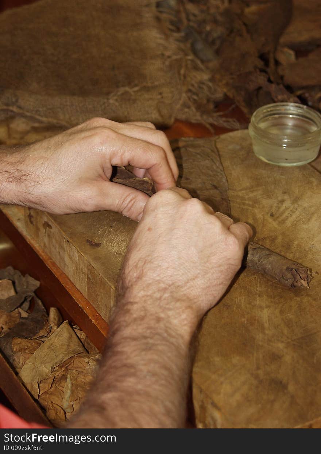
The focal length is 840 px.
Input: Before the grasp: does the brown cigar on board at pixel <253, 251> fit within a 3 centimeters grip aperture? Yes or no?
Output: yes
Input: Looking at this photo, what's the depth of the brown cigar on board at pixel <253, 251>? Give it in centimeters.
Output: approx. 65.4 centimeters
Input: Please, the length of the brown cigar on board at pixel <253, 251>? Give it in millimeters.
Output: approx. 170 millimeters
